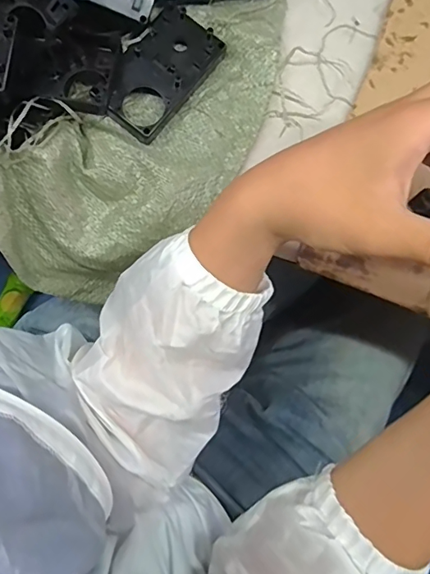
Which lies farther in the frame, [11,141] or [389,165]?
[11,141]

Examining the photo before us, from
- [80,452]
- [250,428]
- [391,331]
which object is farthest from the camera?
[391,331]

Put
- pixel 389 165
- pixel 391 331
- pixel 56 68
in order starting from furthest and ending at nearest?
pixel 391 331 → pixel 56 68 → pixel 389 165

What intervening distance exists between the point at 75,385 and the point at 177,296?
0.104 metres

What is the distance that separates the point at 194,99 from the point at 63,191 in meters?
0.128

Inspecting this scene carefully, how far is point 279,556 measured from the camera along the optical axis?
342 mm

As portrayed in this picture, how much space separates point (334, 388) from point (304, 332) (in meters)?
0.076

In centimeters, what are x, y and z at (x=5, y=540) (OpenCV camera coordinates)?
(-8.3, 9.9, 19.7)

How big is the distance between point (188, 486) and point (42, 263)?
23.0 centimetres

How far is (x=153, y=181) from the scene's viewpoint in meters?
0.351

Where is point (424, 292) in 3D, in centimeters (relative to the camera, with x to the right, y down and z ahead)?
(15.0, 0.2, 36.5)

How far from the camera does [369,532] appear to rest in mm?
308

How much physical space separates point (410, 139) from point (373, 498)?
7.97 inches

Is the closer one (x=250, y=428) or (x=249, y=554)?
(x=249, y=554)

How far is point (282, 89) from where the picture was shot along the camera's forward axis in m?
0.369

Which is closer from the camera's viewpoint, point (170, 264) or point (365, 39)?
point (170, 264)

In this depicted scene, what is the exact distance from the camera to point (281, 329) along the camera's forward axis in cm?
59.2

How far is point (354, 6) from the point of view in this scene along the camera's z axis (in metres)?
0.387

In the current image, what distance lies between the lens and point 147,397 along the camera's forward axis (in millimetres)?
332

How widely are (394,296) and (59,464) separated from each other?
251 mm

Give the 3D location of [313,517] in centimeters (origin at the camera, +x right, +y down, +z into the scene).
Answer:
(6.1, 14.5, 33.6)

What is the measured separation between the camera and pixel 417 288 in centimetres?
36.6

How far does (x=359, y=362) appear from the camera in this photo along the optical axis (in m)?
0.531
